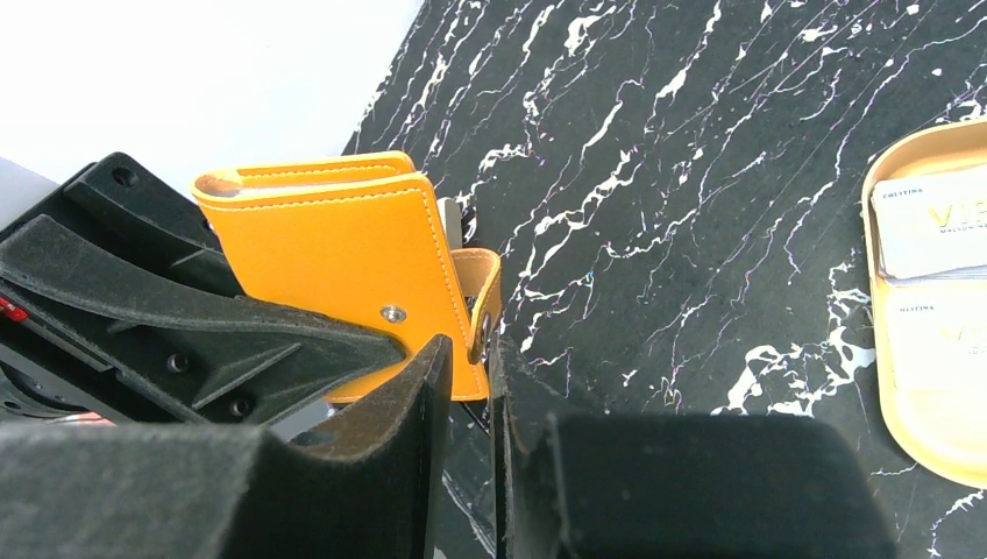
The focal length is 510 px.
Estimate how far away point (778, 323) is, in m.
0.344
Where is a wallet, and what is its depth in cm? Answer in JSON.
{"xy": [327, 226], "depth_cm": 14.9}
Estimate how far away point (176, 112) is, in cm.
59.4
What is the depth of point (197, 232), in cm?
18.6
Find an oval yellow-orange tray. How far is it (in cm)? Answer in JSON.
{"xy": [934, 418], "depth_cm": 28.4}
